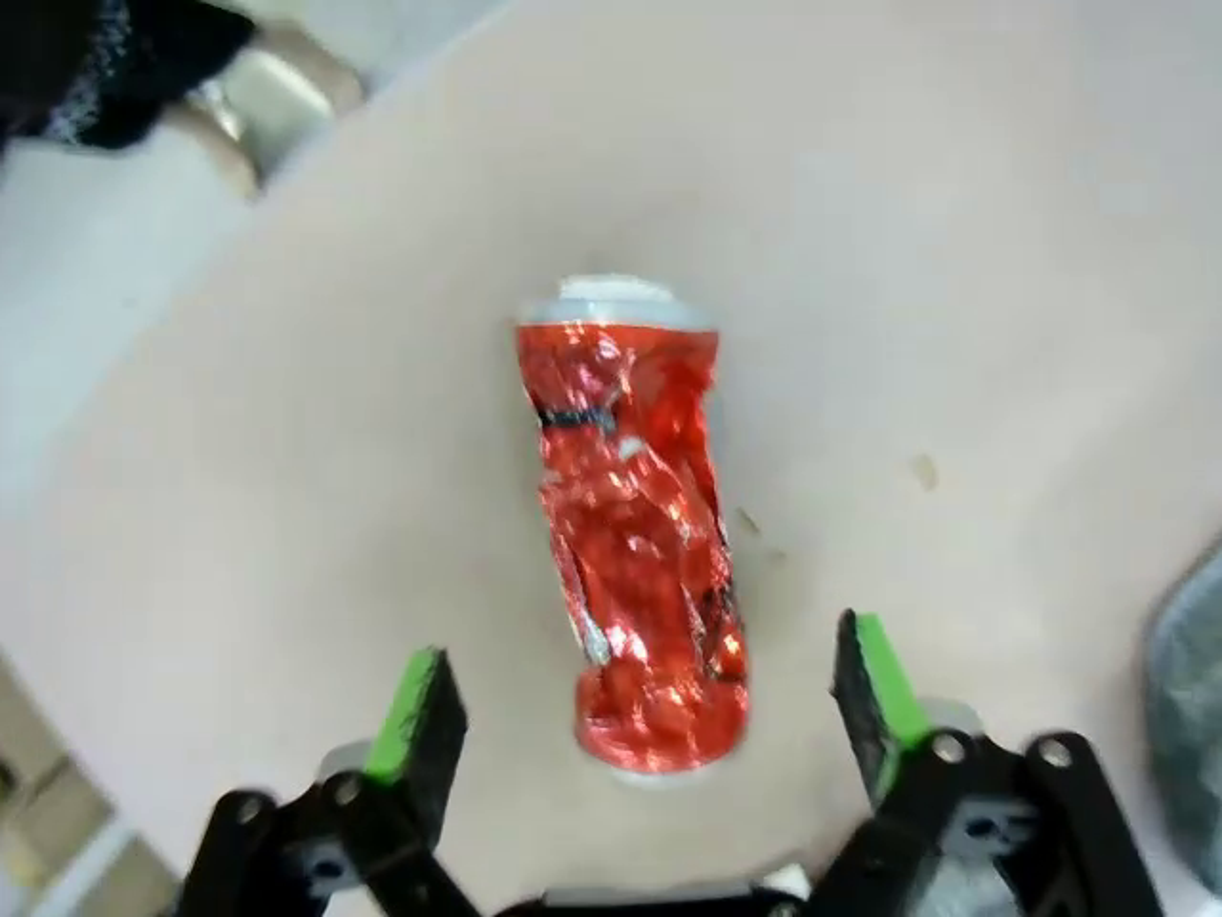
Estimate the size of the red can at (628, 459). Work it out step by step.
True size ~ 12.8 cm
Opposite edges: (611, 279), (658, 771)
Apparent size = sqrt((658 - 611)**2 + (771 - 279)**2) = 494 px
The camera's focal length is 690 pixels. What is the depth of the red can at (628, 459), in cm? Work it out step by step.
Distance from the camera = focal length * true size / apparent size = 690 * 12.8 / 494 = 17.9 cm
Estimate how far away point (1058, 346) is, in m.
0.20
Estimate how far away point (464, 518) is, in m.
0.21
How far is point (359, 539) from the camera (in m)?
0.21
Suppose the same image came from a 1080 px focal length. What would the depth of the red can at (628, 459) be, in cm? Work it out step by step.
Distance from the camera = focal length * true size / apparent size = 1080 * 12.8 / 494 = 28.0 cm
